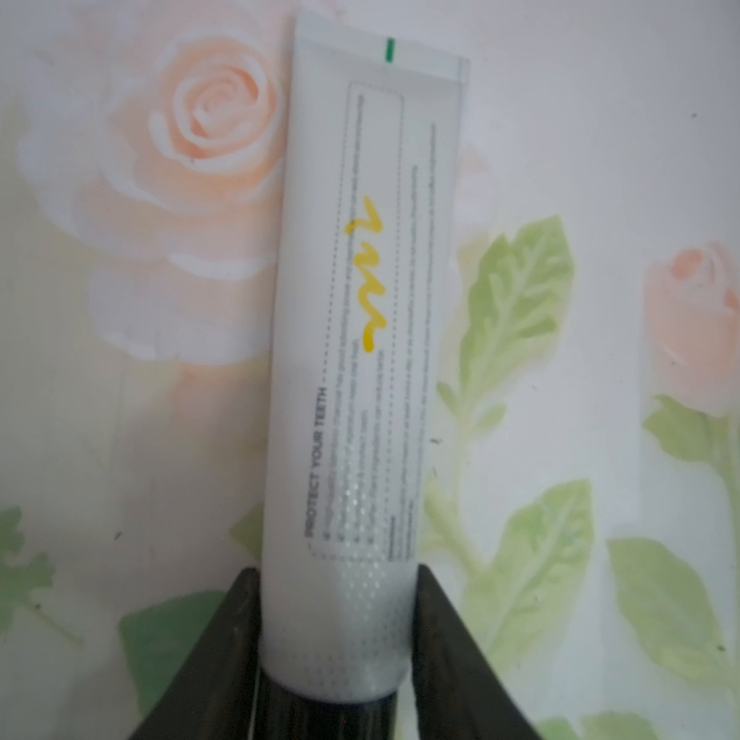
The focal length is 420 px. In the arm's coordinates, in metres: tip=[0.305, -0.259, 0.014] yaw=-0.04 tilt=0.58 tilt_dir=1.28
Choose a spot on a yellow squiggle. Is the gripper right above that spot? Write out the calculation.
Yellow squiggle: pixel (364, 260)
Where the gripper would land: (341, 595)
Offset right in the picture ≈ 0.005 m
Offset up in the picture ≈ 0.072 m
Picture right, in the arm's axes = (cos(yaw), sin(yaw)) = (cos(-0.04), sin(-0.04)) = (0.999, -0.040)
Picture up, in the arm's axes = (-sin(yaw), cos(yaw)) = (0.040, 0.999)
Move = offset right × picture right + offset up × picture up = 0.005 × (0.999, -0.040) + 0.072 × (0.040, 0.999) = (0.008, 0.072) m
Goal = tip + move = (0.305, -0.259) + (0.008, 0.072) = (0.313, -0.187) m
Distance to move = √(0.008² + 0.072²) = 0.072 m
Lined up (within 0.02 m)? 0.072 ≥ 0.02, so no
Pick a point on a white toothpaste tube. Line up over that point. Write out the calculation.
White toothpaste tube: pixel (377, 88)
Where the gripper would land: (341, 595)
Offset right in the picture ≈ 0.010 m
Offset up in the picture ≈ 0.117 m
Picture right, in the arm's axes = (cos(yaw), sin(yaw)) = (cos(-0.04), sin(-0.04)) = (0.999, -0.040)
Picture up, in the arm's axes = (-sin(yaw), cos(yaw)) = (0.040, 0.999)
Move = offset right × picture right + offset up × picture up = 0.010 × (0.999, -0.040) + 0.117 × (0.040, 0.999) = (0.015, 0.116) m
Goal = tip + move = (0.305, -0.259) + (0.015, 0.116) = (0.320, -0.143) m
Distance to move = √(0.015² + 0.116²) = 0.117 m
Lined up to begin with (within 0.02 m)? 0.117 ≥ 0.02, so no
